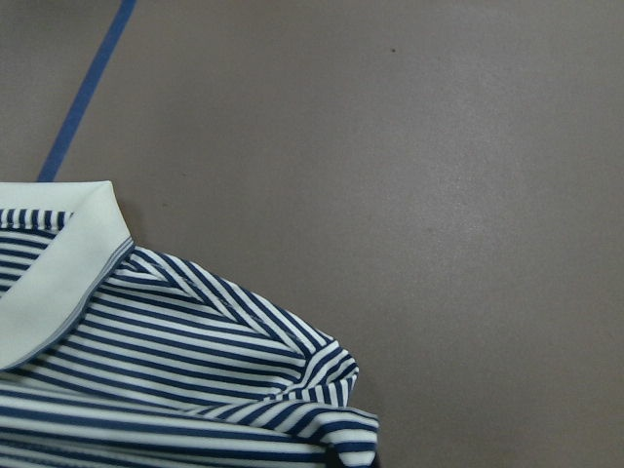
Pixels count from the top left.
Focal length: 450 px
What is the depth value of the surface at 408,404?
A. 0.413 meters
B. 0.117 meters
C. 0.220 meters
C. 0.220 meters
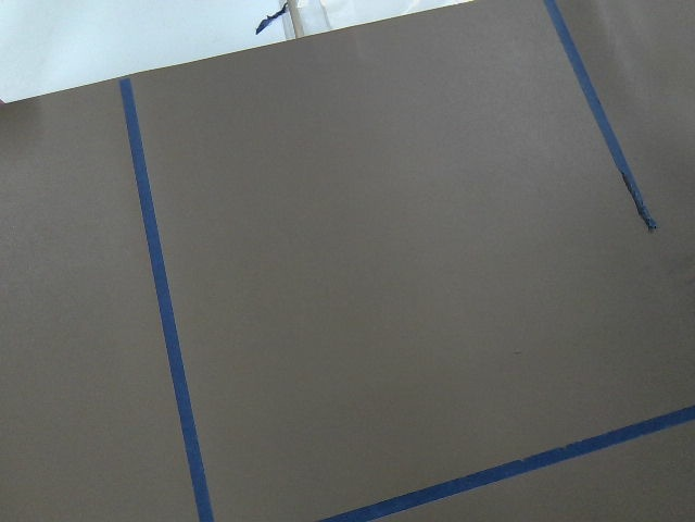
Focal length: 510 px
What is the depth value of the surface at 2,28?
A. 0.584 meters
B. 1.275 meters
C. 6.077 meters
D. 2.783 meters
A. 0.584 meters
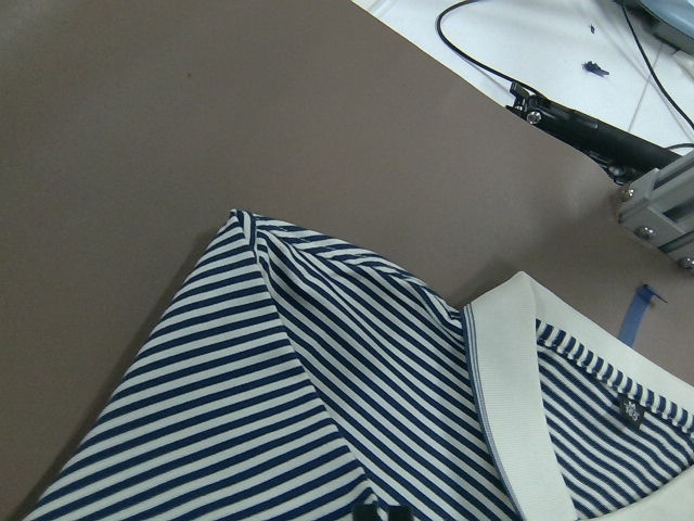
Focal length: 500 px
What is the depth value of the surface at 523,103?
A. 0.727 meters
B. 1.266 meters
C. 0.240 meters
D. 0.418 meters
D. 0.418 meters
